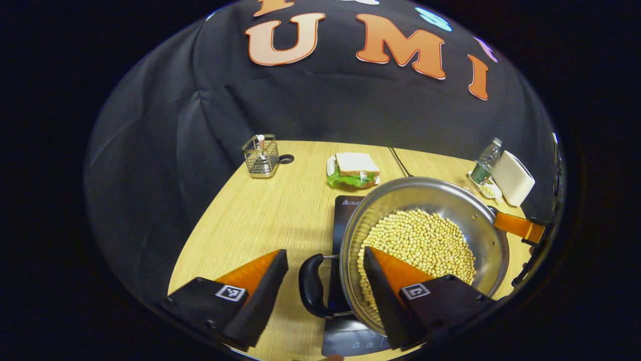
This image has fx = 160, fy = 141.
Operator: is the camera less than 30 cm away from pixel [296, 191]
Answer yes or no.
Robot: No.
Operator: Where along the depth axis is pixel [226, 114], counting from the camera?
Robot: 56.2 cm.
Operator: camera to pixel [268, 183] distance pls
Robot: 47.7 cm.
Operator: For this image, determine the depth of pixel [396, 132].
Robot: 59.6 cm.
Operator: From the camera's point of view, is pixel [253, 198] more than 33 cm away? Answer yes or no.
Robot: Yes.
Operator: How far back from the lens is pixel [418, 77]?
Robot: 39.5 cm.
